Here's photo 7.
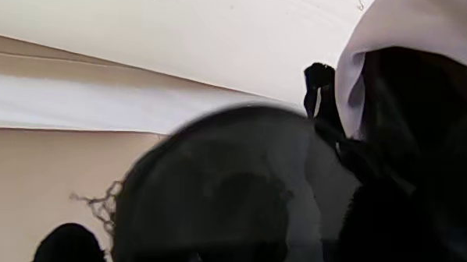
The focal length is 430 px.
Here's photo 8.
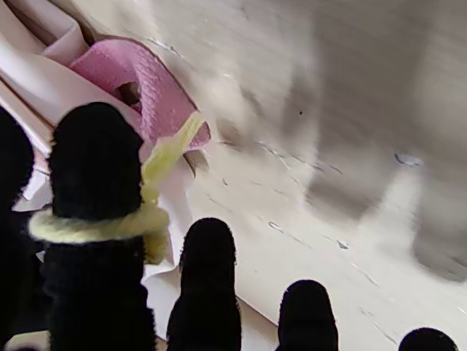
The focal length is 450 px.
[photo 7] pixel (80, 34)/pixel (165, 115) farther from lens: pixel (165, 115)
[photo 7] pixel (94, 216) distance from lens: 44.7 centimeters
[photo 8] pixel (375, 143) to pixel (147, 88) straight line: 8.9 centimeters
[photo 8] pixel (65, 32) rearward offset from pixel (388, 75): 8.1 centimeters
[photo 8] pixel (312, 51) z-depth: 10.9 centimeters
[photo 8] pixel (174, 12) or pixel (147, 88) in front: pixel (174, 12)
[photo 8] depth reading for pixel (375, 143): 12.4 centimeters
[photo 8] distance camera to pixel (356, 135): 12.7 centimeters
